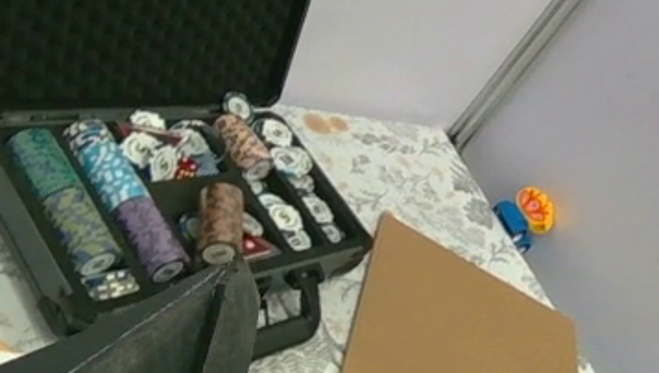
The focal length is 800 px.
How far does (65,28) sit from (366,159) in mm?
446

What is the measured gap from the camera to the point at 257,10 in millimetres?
862

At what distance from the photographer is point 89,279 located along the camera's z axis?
2.177 feet

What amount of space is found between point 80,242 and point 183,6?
26.0 centimetres

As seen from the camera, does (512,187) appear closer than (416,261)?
No

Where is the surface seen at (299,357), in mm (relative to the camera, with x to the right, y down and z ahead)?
(-24, 162, 776)

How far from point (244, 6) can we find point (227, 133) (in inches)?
5.21

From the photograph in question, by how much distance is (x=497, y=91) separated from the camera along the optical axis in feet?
3.970

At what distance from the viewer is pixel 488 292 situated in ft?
3.229

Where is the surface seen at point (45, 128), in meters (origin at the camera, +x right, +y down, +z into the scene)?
(-0.236, -0.050, 0.738)

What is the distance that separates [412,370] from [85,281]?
34.0 cm

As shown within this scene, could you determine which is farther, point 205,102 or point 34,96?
point 205,102

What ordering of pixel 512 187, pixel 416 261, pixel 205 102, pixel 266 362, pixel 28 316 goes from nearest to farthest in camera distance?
1. pixel 28 316
2. pixel 266 362
3. pixel 205 102
4. pixel 416 261
5. pixel 512 187

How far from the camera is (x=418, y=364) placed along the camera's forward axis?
2.758 feet

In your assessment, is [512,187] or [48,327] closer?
[48,327]

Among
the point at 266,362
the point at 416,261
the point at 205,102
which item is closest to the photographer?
the point at 266,362

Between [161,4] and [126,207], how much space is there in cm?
20.2

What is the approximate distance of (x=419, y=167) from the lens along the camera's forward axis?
1128mm

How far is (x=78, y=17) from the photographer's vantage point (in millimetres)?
740

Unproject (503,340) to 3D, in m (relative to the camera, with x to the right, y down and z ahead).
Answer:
(0.209, 0.185, 0.934)

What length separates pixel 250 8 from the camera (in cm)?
85.3

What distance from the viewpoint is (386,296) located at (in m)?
0.894

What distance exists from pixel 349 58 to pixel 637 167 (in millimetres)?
416
